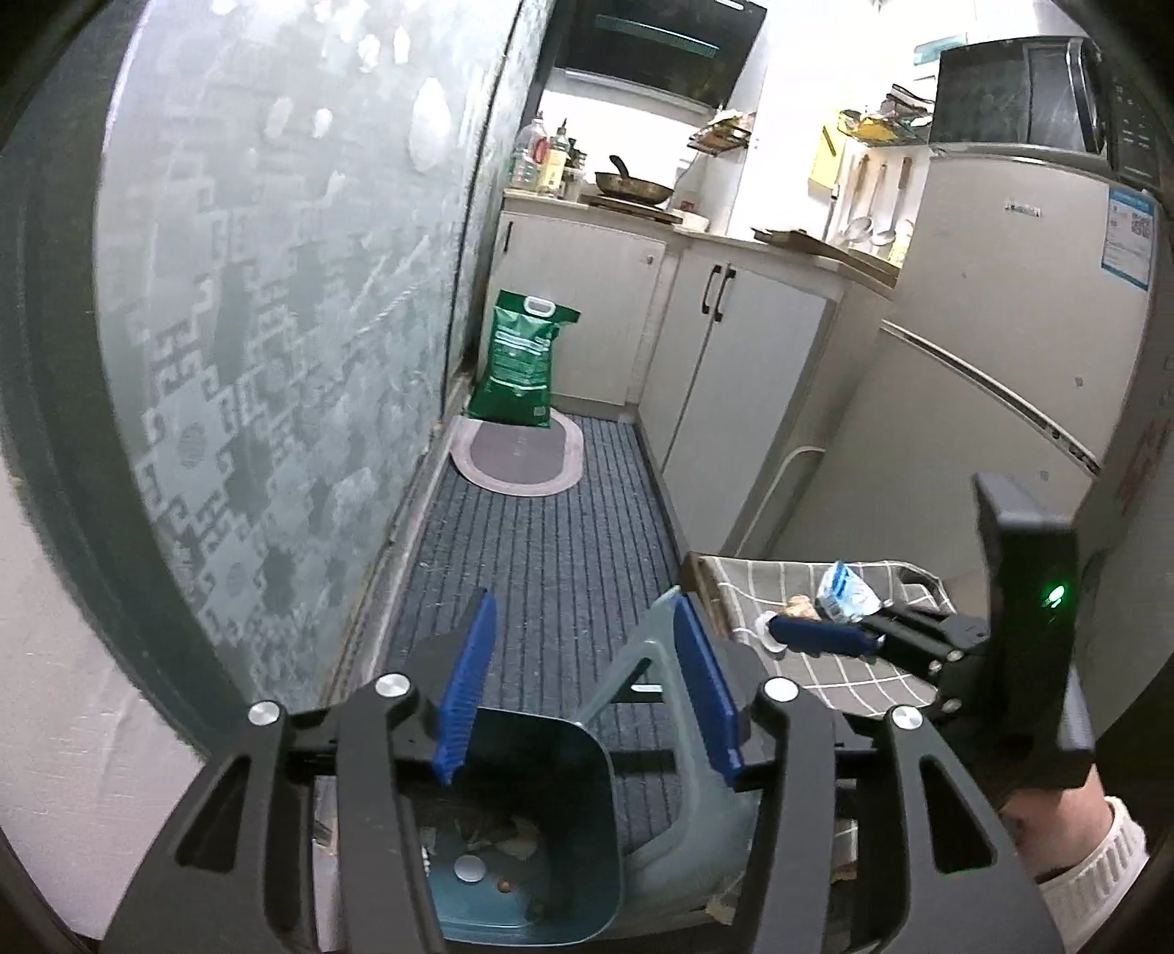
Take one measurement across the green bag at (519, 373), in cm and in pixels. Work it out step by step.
Real size ~ 42.2 cm
Edge pixels: (507, 423), (539, 299)
Apparent size = sqrt((539 - 507)**2 + (423 - 299)**2) = 128 px
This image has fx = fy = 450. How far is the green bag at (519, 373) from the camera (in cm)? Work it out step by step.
Depth = focal length * real size / apparent size = 450 * 42.2 / 128 = 148.4 cm
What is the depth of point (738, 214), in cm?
121.9
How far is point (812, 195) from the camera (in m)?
1.16
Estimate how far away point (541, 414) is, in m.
1.47
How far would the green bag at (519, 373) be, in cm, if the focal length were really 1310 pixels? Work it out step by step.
Depth = focal length * real size / apparent size = 1310 * 42.2 / 128 = 431.9 cm
